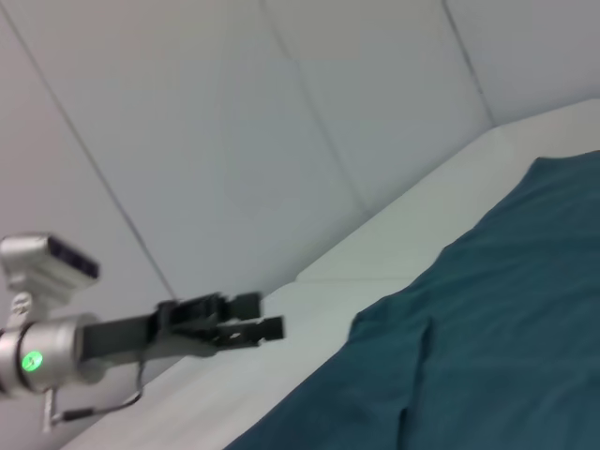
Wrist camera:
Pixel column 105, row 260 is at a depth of 33.3 inches.
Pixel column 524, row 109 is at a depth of 46.1 inches.
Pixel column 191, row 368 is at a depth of 31.7 inches.
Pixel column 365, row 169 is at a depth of 43.3 inches.
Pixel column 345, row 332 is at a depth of 25.6 inches.
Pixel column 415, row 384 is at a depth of 18.4 inches.
